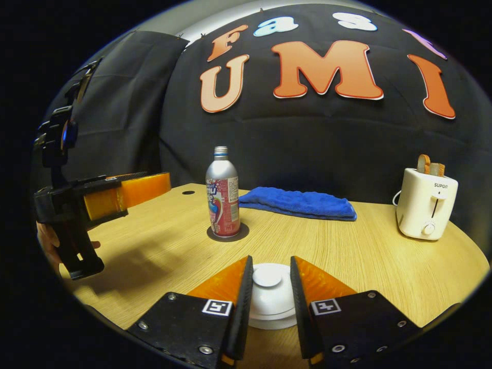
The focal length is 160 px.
- Applying a synthetic depth-of-field filter focused right near the lens, which would lose less detail, the bottle seen at (220, 173) or the lid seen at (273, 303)?
- The lid
- In a depth image where larger numbers mean farther from the camera, which would have the smaller value, the lid or the bottle seen at (220, 173)?
- The lid
- Compared with the lid, does the bottle seen at (220, 173) have more room between it and the photo's top edge?
- No
